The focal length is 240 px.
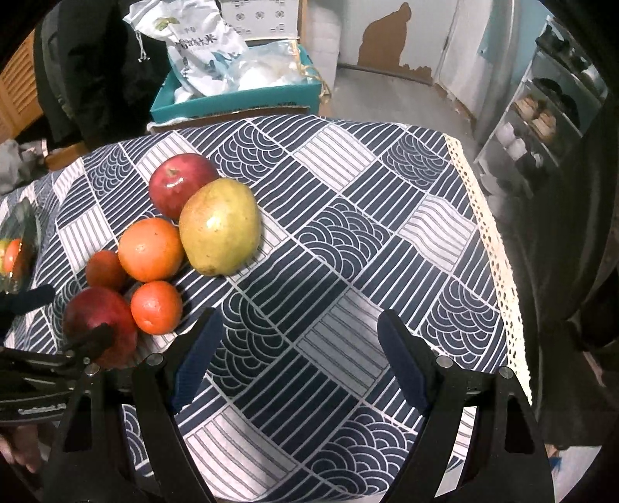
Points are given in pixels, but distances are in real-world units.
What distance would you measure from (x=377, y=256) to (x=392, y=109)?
115.6 centimetres

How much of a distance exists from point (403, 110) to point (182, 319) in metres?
1.325

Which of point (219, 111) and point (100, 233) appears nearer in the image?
point (100, 233)

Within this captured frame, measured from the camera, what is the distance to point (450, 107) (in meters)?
1.105

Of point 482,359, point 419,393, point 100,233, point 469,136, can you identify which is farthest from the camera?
point 469,136

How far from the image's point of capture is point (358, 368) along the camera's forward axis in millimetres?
175

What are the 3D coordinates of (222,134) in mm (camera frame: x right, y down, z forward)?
(-97, -145, 264)

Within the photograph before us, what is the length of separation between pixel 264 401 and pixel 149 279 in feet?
0.454

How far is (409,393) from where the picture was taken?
0.225 feet

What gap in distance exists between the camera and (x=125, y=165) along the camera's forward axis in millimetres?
253

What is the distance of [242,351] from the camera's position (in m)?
0.180

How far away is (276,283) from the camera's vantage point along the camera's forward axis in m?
0.211

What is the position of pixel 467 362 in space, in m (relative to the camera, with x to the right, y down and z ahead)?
(0.150, 0.100, 0.157)

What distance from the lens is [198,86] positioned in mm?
391

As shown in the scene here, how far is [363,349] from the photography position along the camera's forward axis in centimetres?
18.2

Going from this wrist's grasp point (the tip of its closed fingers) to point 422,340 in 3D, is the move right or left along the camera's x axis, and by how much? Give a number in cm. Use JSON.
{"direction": "right", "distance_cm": 4.8}

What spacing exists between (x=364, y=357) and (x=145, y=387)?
0.551ft

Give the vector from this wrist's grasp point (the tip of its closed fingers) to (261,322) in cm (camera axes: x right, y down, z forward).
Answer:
(-3.3, 2.4, 6.5)

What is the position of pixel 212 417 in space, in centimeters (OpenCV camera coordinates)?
(-6.8, 13.0, 14.3)

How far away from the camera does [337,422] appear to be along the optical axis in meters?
0.149

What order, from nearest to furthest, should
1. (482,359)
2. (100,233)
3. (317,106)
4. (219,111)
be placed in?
1. (482,359)
2. (100,233)
3. (219,111)
4. (317,106)

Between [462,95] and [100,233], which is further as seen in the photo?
[462,95]

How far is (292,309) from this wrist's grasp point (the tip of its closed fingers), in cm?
7.3

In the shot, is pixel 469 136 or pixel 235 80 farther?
pixel 469 136

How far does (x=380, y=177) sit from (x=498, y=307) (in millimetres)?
201

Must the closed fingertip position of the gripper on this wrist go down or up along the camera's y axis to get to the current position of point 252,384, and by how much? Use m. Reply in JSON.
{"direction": "down", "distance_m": 0.069}

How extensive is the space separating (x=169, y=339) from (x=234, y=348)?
6.2 centimetres
